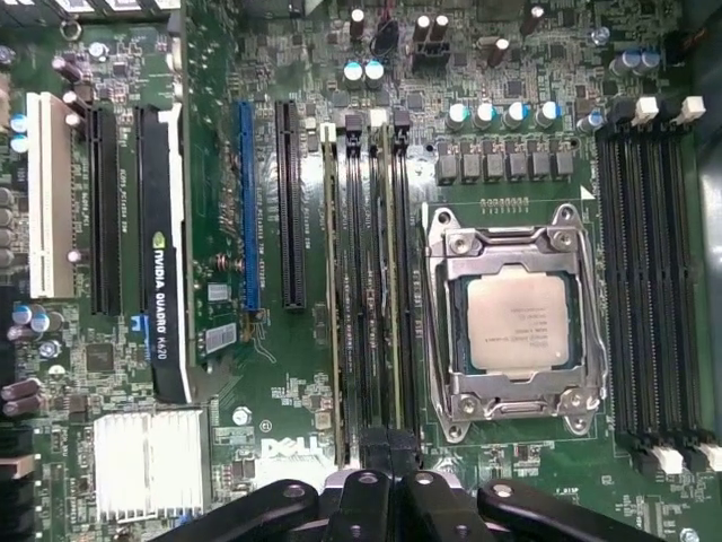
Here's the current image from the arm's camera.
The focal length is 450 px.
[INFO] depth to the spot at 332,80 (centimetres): 20
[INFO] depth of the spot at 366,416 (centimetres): 19
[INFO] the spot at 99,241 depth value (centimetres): 19
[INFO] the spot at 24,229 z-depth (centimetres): 19
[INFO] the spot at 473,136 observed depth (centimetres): 20
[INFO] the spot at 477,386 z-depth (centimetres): 19
